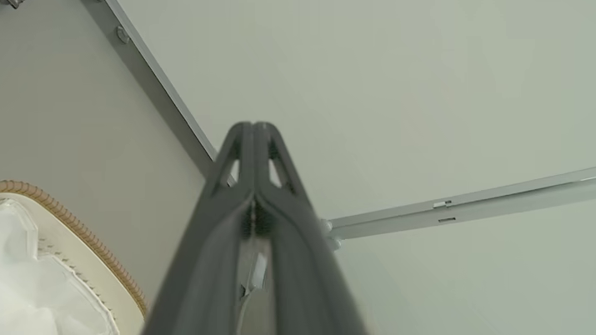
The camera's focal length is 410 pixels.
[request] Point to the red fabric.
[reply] I don't see any red fabric in this image.
